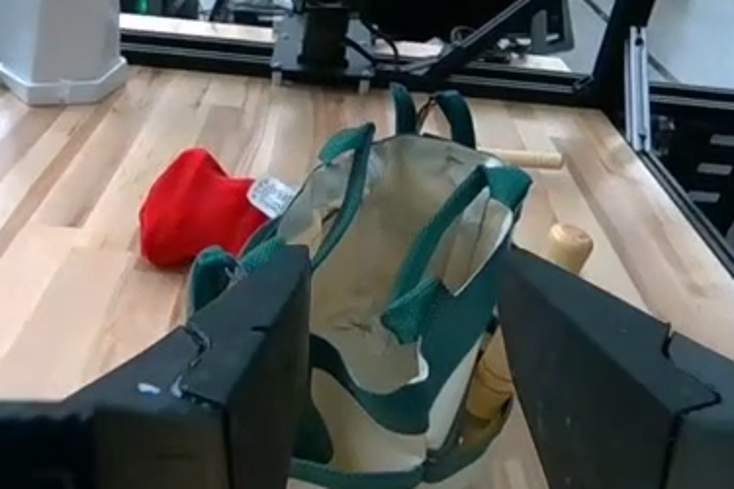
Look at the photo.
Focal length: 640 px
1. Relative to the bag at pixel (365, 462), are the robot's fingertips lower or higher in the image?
higher
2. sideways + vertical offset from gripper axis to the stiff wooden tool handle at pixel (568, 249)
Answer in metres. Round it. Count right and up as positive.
(0.07, -0.05)
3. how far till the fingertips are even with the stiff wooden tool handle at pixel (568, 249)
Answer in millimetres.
111
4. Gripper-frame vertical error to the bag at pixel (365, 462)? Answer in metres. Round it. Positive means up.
-0.12
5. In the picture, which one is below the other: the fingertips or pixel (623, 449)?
pixel (623, 449)
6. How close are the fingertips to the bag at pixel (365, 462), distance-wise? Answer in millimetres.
145
